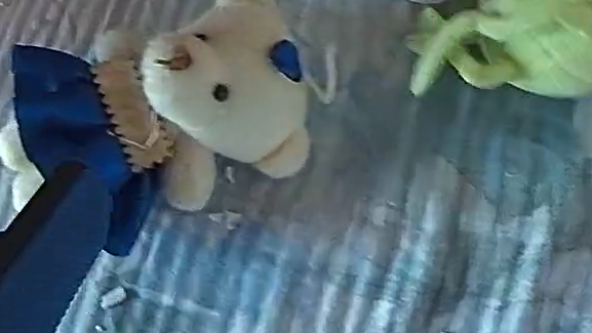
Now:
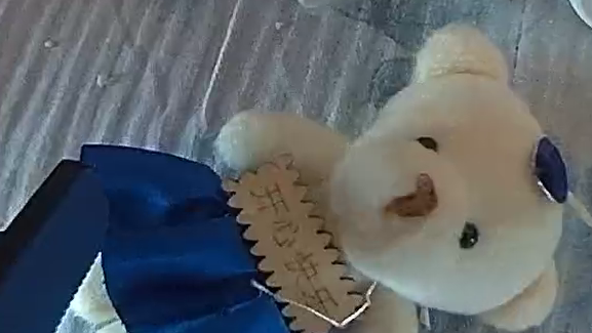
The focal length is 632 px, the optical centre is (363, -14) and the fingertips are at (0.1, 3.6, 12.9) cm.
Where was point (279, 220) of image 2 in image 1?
[122, 90]
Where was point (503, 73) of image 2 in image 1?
[271, 2]
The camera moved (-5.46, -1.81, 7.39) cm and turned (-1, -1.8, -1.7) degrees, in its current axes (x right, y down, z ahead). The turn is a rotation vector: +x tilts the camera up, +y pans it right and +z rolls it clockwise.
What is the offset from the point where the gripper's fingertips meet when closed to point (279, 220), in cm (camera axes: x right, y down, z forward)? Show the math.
Match in image 1: (122, 90)
Lens distortion: significant, but it mostly cancels in the depth
With the camera's turn undone = (122, 90) rotated by (1, 1.8, 1.7) degrees = (142, 71)
Disparity in y = 71 - 220 = -149 px
Pixels from centre = 71 - (-14) = 85 px
Depth = (focal length * move down - pixels from centre * move ahead) / disparity = (632 * (-1.81) - 85 * 7.39) / (-149) = (-1143.92 - 628.15) / (-149) = -1772.07 / (-149) = 11.9 cm
Right of the camera: about -1.7 cm
Down from the camera: about 4.7 cm
Offset = (right, down, depth) - fingertips = (-1.7, 4.7, 11.9) - (0.1, 3.6, 12.9) = (-1.8, 1.1, -1.0) cm
Would the fingertips close on that exact spot? yes
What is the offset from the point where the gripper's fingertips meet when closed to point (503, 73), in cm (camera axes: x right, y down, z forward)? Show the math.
Match in image 1: (271, 2)
Lens distortion: small
With the camera's turn undone = (271, 2) rotated by (1, 1.8, 1.7) degrees = (291, -12)
Disparity in x = 291 - 503 = -212 px
Pixels from centre = 291 - 363 = -72 px
Depth = (focal length * move right - pixels from centre * move ahead) / disparity = (632 * (-5.46) - (-72) * 7.39) / (-212) = (-3450.72 - (-532.08)) / (-212) = -2918.64 / (-212) = 13.8 cm
Right of the camera = (x - centre x) * depth / focal length = (503 - 363) * 13.8 / 632 = 3.1 cm
Down from the camera = (y - centre y) * depth / focal length = (73 - (-14)) * 13.8 / 632 = 1.9 cm
Offset = (right, down, depth) - fingertips = (3.1, 1.9, 13.8) - (0.1, 3.6, 12.9) = (3.0, -1.7, 0.9) cm
Would the fingertips close on that exact spot? maybe
